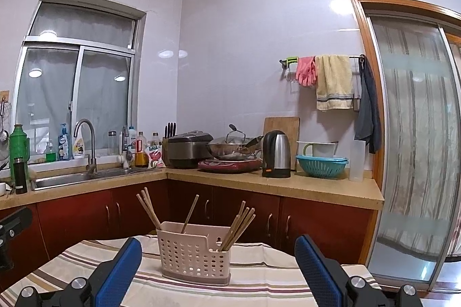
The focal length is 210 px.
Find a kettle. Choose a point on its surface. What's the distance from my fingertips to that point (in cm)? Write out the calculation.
Where the fingertips would meet: pixel (219, 241), depth ≈ 12.9 cm
Kettle: pixel (276, 145), depth ≈ 95.9 cm
Forward = object depth - fingertip depth = 95.9 - 12.9 = 83.0 cm
Right of the fingertips ≈ 27.7 cm
Down from the fingertips ≈ -22.1 cm
Total distance = sqrt(forward^2 + right^2 + down^2) = sqrt(83.0^2 + 27.7^2 + (-22.1)^2) = 90.2 cm
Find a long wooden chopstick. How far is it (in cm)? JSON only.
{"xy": [183, 229], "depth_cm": 50.9}
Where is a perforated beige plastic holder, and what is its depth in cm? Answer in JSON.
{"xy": [191, 258], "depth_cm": 48.6}
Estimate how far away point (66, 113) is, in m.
1.251
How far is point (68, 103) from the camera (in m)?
1.248
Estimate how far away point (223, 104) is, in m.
1.606
